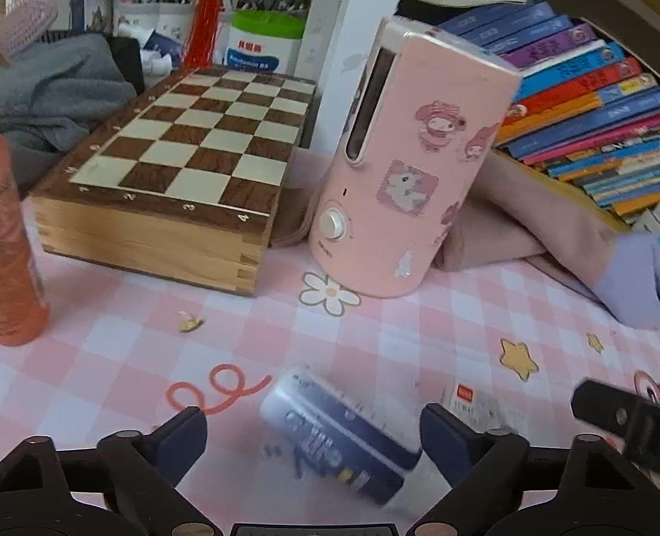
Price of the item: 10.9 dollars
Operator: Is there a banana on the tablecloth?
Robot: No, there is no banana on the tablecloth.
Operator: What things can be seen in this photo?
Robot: A wooden chessboard box, a pink device with stickers, a row of books, a blue-and-white cylindrical item, some cloth, a white tub with a green lid and a black gripper on a pink checked tablecloth.
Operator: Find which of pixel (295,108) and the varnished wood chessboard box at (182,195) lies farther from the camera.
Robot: pixel (295,108)
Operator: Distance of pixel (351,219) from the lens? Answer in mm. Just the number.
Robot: 237
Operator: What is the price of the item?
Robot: 10.9 dollars
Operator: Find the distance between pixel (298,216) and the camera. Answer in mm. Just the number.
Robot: 293
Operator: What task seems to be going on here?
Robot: Picking up the blue-and-white cylindrical item
